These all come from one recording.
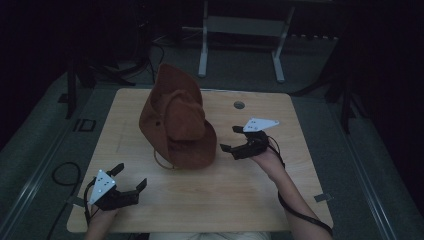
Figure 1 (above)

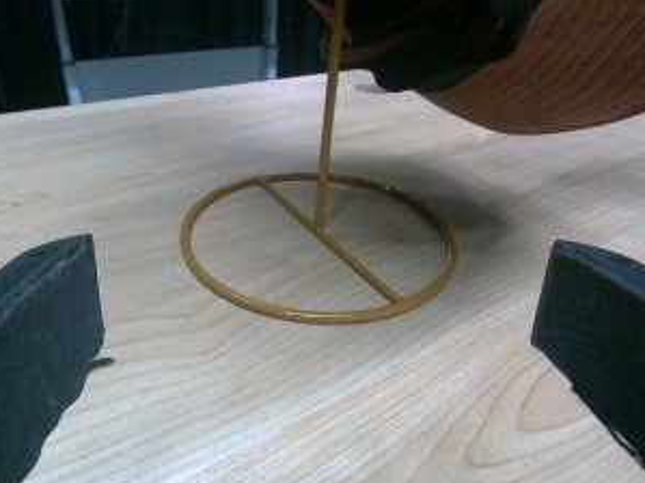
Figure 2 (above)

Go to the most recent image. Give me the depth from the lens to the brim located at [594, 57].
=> 21.9 cm.
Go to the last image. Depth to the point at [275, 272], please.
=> 24.8 cm.
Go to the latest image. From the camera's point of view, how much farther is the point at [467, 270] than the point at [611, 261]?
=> 18.2 cm.
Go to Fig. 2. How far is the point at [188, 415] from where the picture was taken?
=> 16.9 cm.
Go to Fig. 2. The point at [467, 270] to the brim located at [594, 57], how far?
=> 11.5 cm.
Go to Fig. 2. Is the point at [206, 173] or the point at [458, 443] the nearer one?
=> The point at [458, 443].
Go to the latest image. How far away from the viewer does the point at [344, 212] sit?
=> 31.1 cm.
